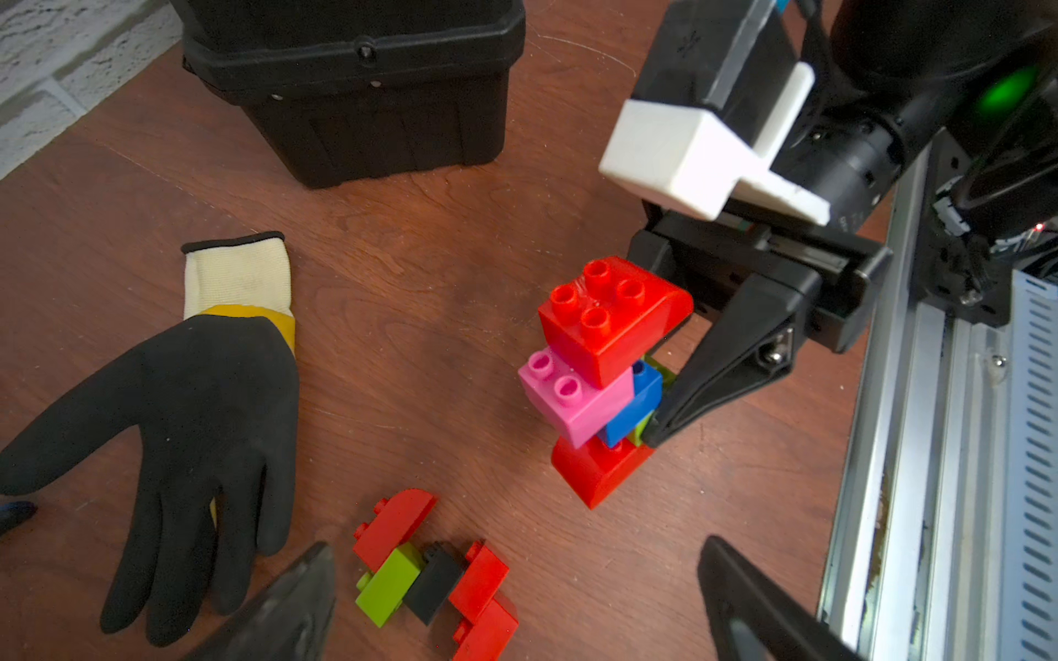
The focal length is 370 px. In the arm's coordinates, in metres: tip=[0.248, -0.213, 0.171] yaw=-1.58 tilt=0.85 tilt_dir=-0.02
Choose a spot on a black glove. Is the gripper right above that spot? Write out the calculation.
Black glove: at (204, 384)
Going straight down, the gripper lands at: (518, 519)
Offset right in the image ≈ -0.214 m
Offset up in the image ≈ 0.080 m
Image right, in the arm's axes = (cos(yaw), sin(yaw)) = (cos(-1.58), sin(-1.58)) = (-0.009, -1.000)
Image up, in the arm's axes = (-sin(yaw), cos(yaw)) = (1.000, -0.009)
Move = offset right × image right + offset up × image up = -0.214 × (-0.009, -1.000) + 0.080 × (1.000, -0.009) = (0.082, 0.213) m
New position = tip + move = (0.248, -0.213) + (0.082, 0.213) = (0.330, 0.000) m
Length of the move = √(0.082² + 0.213²) = 0.228 m
Lined up (within 0.02 m)? 0.228 ≥ 0.02, so no
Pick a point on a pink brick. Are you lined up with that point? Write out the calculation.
Pink brick: at (578, 407)
Going straight down, the gripper lands at: (518, 519)
Offset right in the image ≈ 0.019 m
Offset up in the image ≈ 0.037 m
Image right, in the arm's axes = (cos(yaw), sin(yaw)) = (cos(-1.58), sin(-1.58)) = (-0.009, -1.000)
Image up, in the arm's axes = (-sin(yaw), cos(yaw)) = (1.000, -0.009)
Move = offset right × image right + offset up × image up = 0.019 × (-0.009, -1.000) + 0.037 × (1.000, -0.009) = (0.037, -0.019) m
New position = tip + move = (0.248, -0.213) + (0.037, -0.019) = (0.285, -0.232) m
Length of the move = √(0.037² + (-0.019)²) = 0.042 m
Lined up (within 0.02 m)? 0.042 ≥ 0.02, so no
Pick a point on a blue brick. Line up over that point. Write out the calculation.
Blue brick: at (644, 375)
Going straight down, the gripper lands at: (518, 519)
Offset right in the image ≈ 0.048 m
Offset up in the image ≈ 0.051 m
Image right, in the arm's axes = (cos(yaw), sin(yaw)) = (cos(-1.58), sin(-1.58)) = (-0.009, -1.000)
Image up, in the arm's axes = (-sin(yaw), cos(yaw)) = (1.000, -0.009)
Move = offset right × image right + offset up × image up = 0.048 × (-0.009, -1.000) + 0.051 × (1.000, -0.009) = (0.051, -0.048) m
New position = tip + move = (0.248, -0.213) + (0.051, -0.048) = (0.299, -0.261) m
Length of the move = √(0.051² + (-0.048)²) = 0.070 m
Already lined up (within 0.02 m)? 0.070 ≥ 0.02, so no
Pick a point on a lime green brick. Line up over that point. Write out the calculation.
Lime green brick: at (383, 588)
Going straight down, the gripper lands at: (518, 519)
Offset right in the image ≈ -0.073 m
Offset up in the image ≈ -0.030 m
Image right, in the arm's axes = (cos(yaw), sin(yaw)) = (cos(-1.58), sin(-1.58)) = (-0.009, -1.000)
Image up, in the arm's axes = (-sin(yaw), cos(yaw)) = (1.000, -0.009)
Move = offset right × image right + offset up × image up = -0.073 × (-0.009, -1.000) + (-0.030) × (1.000, -0.009) = (-0.029, 0.073) m
New position = tip + move = (0.248, -0.213) + (-0.029, 0.073) = (0.219, -0.140) m
Length of the move = √((-0.029)² + 0.073²) = 0.079 m
Already lined up (within 0.02 m)? 0.079 ≥ 0.02, so no
